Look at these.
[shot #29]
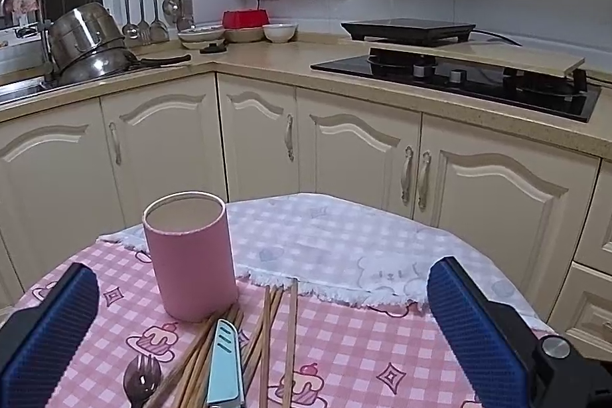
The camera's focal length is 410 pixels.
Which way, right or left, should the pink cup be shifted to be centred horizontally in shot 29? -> right
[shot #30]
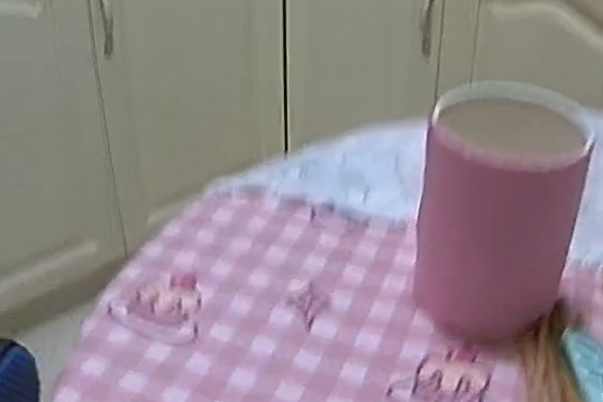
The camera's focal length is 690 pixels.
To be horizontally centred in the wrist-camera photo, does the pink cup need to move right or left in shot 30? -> left
